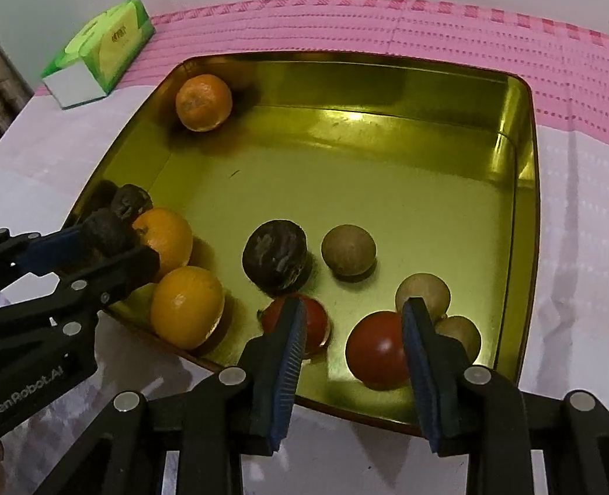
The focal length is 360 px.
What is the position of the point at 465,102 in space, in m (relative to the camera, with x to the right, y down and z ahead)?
(0.092, -0.083, 0.181)

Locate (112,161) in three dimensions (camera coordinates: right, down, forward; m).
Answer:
(-0.126, -0.052, 0.205)

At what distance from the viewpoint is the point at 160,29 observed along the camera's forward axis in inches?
15.46

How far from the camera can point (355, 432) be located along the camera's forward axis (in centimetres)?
14.5

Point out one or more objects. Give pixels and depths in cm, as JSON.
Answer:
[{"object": "small red fruit", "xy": [317, 320], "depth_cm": 15.2}, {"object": "larger red tomato", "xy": [378, 349], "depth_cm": 13.5}]

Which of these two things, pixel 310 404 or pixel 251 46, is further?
pixel 251 46

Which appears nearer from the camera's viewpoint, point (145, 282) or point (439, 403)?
point (439, 403)

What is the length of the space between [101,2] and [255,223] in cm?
54.0

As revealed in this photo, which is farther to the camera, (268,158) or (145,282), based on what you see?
(268,158)

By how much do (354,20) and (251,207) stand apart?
21.4 cm

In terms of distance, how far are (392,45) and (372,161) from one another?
0.13 m

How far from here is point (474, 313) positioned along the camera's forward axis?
6.08 inches

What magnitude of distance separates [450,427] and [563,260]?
13.6 centimetres

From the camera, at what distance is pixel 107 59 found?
1.068 feet

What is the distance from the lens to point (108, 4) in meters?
0.42

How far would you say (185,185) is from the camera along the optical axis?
23.7 cm

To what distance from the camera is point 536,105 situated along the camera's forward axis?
19.6 centimetres

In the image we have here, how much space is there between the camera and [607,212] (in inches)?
6.00
